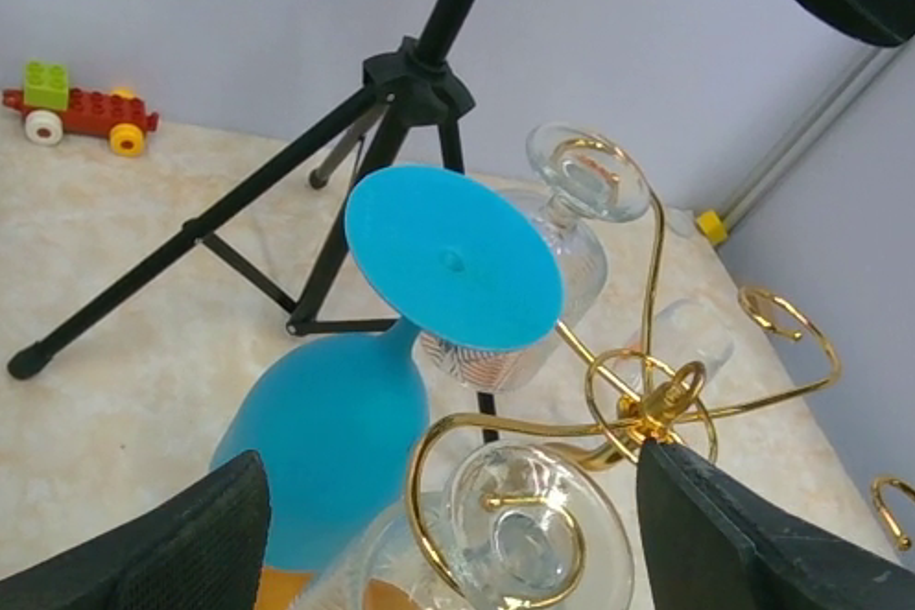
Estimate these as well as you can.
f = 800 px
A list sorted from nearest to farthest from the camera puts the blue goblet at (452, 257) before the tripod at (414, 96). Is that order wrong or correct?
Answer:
Correct
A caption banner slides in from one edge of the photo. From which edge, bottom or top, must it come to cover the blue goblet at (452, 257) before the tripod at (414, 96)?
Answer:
Bottom
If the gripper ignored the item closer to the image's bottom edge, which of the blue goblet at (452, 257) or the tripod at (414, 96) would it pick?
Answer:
The tripod
